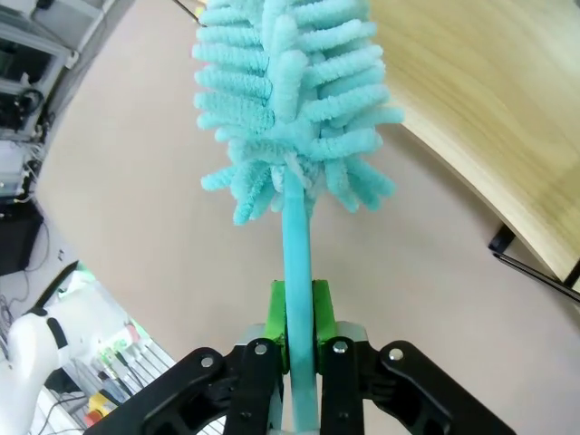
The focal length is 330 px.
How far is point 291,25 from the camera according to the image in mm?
93

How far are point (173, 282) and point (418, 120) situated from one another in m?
0.36

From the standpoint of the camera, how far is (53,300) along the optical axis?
0.52 m

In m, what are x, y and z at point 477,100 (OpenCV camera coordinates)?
(0.120, -0.079, 0.176)

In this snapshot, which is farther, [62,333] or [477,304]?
[62,333]

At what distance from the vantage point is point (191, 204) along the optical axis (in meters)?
0.40

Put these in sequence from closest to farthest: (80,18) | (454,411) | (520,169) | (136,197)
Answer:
1. (454,411)
2. (520,169)
3. (136,197)
4. (80,18)

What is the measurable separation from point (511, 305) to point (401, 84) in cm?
30.5

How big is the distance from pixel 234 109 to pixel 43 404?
97.2cm

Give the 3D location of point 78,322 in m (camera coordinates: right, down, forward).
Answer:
(-0.387, 0.181, 0.498)

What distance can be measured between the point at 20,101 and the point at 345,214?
75.99 inches

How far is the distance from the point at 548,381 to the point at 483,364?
127 mm

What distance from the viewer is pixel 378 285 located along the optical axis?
361 mm

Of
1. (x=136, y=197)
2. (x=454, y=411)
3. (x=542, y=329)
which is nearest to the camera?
(x=454, y=411)

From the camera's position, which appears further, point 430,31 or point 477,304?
point 477,304

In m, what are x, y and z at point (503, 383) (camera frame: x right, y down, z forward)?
(0.285, 0.213, 0.334)

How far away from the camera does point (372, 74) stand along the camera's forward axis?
0.10 meters

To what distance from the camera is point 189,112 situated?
0.39m

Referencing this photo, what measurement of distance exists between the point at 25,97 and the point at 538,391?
7.444 feet

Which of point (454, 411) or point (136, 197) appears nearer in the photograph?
point (454, 411)

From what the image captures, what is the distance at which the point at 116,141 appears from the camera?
0.42m

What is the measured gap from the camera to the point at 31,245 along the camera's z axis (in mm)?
1629

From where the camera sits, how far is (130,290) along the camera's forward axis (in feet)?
1.44
